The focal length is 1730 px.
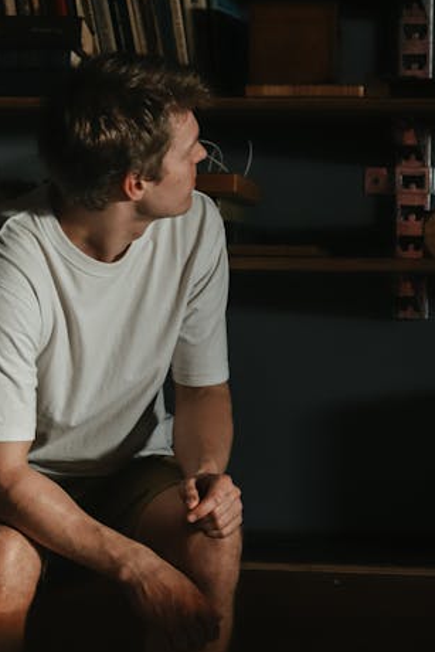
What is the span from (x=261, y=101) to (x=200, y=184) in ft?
0.61

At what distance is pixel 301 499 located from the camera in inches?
134

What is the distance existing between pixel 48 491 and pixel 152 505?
0.80 feet

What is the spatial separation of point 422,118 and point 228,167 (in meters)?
0.41

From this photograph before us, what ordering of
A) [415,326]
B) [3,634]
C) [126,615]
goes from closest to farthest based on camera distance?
[3,634] < [126,615] < [415,326]

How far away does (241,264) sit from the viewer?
3164 mm

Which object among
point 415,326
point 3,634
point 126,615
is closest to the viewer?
point 3,634

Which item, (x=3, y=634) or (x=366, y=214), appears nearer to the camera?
(x=3, y=634)

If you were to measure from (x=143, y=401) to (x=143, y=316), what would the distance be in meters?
0.14

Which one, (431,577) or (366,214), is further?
(366,214)

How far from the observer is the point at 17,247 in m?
2.57

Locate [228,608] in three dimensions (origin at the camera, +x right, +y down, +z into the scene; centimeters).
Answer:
(2, 43, 263)

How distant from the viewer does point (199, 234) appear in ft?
9.13

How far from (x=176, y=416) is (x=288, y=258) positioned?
44 cm

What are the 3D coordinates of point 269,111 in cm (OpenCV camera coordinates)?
(10, -39, 317)

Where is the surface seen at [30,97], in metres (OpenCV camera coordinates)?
(-0.34, -0.42, 3.13)

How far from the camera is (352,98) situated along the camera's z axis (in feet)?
10.2

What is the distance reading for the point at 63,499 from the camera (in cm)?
247

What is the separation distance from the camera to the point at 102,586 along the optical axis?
2847mm

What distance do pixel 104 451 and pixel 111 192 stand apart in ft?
1.46

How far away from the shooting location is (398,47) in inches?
130

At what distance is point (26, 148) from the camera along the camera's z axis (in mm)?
3485
